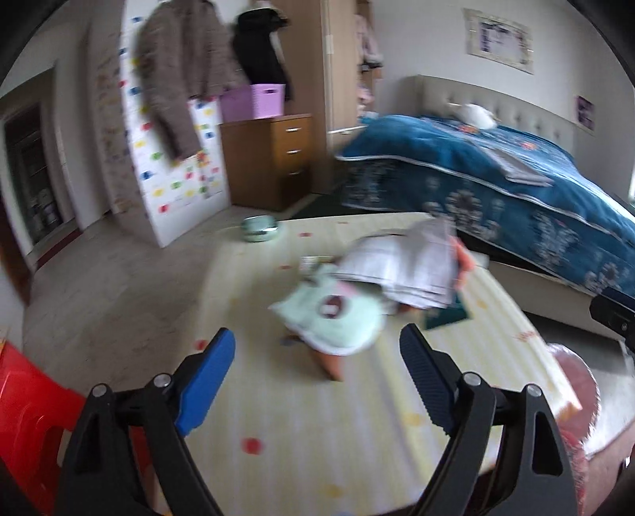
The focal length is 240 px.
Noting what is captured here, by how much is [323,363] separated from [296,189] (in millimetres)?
1481

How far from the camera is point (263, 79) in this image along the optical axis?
121.5cm

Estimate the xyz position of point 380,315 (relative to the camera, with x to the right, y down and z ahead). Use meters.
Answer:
(0.063, 0.047, 0.233)

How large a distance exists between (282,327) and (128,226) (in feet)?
5.792

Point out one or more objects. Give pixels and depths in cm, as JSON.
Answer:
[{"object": "blue cover", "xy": [496, 187], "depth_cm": 43.8}, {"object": "purple bin", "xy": [258, 99], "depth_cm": 112.5}, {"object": "silver-grey plastic mailer bag", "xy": [405, 266], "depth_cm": 24.6}, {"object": "green bowl", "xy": [260, 228], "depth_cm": 40.6}, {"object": "yellow striped play mat", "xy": [318, 417], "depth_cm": 18.0}, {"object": "dark green packet", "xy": [449, 316], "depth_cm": 23.8}]

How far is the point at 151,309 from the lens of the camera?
2.826ft

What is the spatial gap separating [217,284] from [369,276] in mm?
213

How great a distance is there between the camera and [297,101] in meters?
1.353

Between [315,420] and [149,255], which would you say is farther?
[149,255]

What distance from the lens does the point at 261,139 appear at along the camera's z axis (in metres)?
1.236

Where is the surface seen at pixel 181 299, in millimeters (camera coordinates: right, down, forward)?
(-570, 132, 911)

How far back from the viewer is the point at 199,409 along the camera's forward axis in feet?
0.228

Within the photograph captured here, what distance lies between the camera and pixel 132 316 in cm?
82.6

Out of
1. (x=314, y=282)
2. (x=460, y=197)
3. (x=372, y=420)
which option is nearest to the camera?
(x=372, y=420)

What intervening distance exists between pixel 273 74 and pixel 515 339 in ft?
5.712

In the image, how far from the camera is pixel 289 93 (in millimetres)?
1316

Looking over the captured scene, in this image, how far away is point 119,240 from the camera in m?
1.399

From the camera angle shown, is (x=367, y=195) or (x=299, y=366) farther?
(x=367, y=195)
